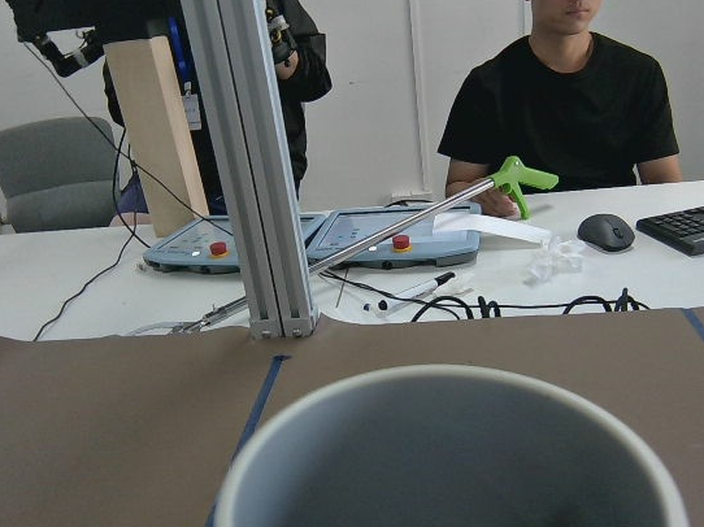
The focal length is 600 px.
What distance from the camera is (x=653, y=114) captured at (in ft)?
4.22

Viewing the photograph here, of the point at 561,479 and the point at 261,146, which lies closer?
the point at 561,479

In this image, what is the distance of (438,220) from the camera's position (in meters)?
1.08

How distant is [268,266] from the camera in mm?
586

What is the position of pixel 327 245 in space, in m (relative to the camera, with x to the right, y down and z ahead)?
(-0.042, -0.031, 1.060)

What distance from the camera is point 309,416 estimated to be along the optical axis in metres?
0.14

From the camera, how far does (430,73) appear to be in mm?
2343

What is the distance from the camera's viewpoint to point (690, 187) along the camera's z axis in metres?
1.18

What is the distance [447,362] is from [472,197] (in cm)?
64.0

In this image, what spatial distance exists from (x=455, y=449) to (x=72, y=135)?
241.8cm

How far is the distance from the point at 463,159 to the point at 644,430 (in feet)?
3.44

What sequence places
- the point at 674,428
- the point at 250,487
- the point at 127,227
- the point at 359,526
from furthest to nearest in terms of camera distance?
the point at 127,227, the point at 674,428, the point at 359,526, the point at 250,487

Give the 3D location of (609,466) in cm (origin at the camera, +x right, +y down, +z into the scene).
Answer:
(5.3, 4.2, 12.1)

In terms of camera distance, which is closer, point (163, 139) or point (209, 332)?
point (209, 332)

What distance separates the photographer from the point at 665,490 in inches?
4.36

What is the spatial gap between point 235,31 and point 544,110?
1.00 meters

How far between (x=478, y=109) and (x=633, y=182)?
39.1 cm

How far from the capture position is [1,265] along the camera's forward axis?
125.8 centimetres

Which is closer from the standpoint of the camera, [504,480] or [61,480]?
[504,480]

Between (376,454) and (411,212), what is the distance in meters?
1.01

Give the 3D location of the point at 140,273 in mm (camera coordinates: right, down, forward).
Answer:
(-387, 18, 1117)

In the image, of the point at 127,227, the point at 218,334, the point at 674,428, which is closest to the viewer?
the point at 674,428

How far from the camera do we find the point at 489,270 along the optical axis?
3.107ft
